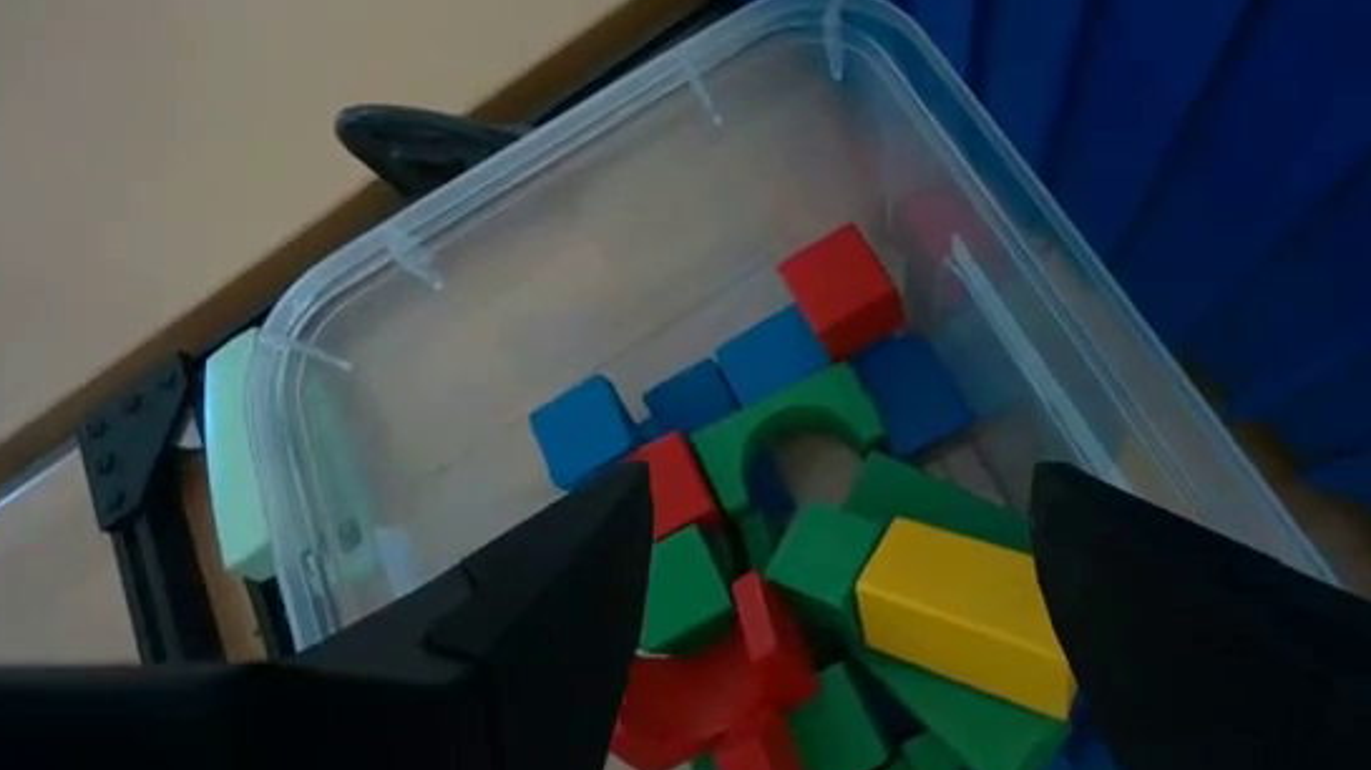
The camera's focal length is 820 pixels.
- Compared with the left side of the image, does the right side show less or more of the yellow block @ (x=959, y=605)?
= more
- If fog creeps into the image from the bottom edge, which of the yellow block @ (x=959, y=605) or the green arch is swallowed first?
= the yellow block
